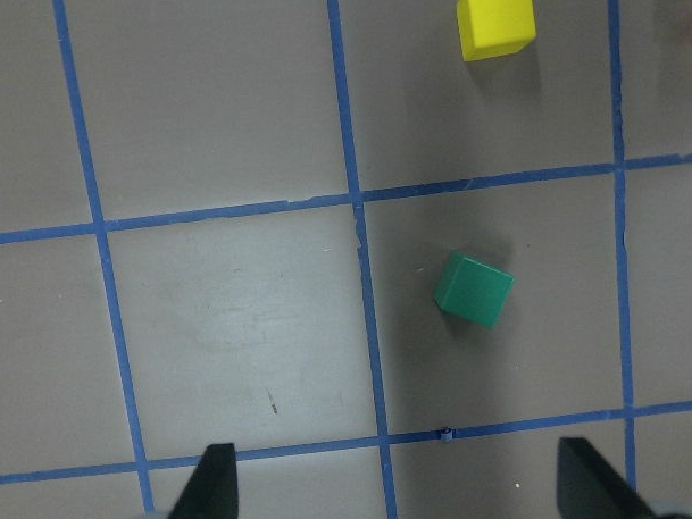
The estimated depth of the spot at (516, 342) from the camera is 0.501 m.
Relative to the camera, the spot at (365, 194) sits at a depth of 0.482 m.
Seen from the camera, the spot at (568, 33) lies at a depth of 0.454 m.
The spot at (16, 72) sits 0.468 m from the camera.
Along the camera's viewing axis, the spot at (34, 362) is 0.513 m out.
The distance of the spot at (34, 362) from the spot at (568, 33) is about 0.574 m.
